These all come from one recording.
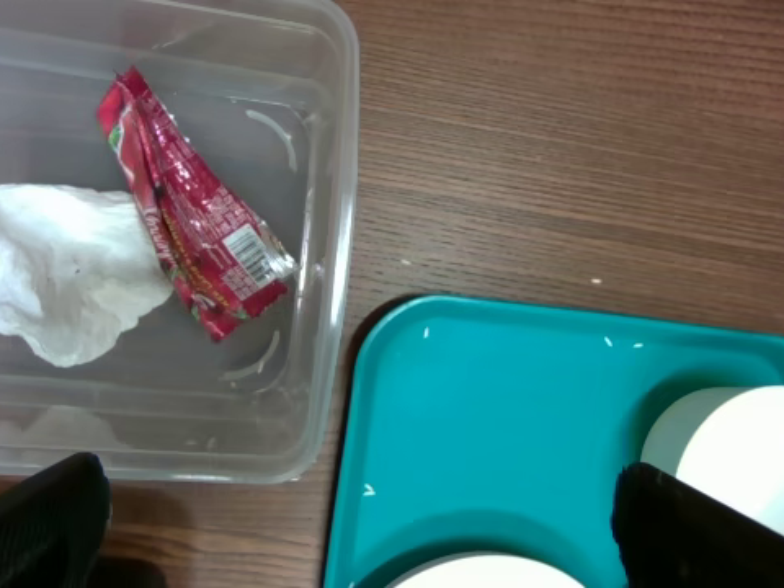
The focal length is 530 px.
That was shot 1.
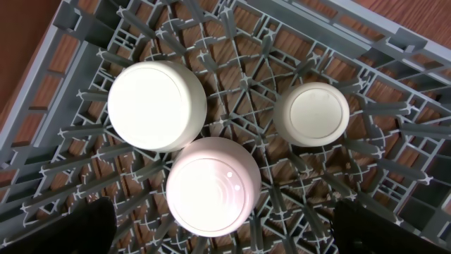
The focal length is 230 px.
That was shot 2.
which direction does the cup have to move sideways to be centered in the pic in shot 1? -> left
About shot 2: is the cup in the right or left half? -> left
